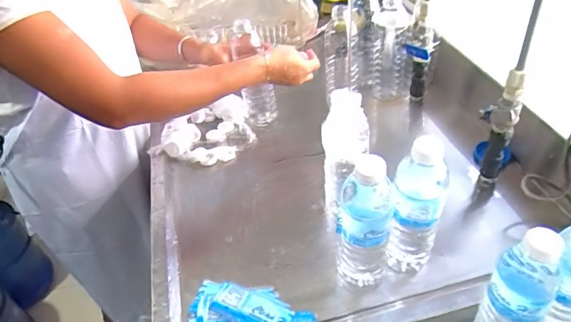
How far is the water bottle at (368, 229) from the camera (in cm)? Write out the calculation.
Opposite edges: (370, 154), (359, 288)
Actual size ≈ 16.0 cm
Size in the image = √((370 − 359)² + (288 − 154)²) = 134 px
Focal length ≈ 440 px
Distance = focal length × actual size / size in the image = 440 × 16.0 / 134 = 52.5 cm
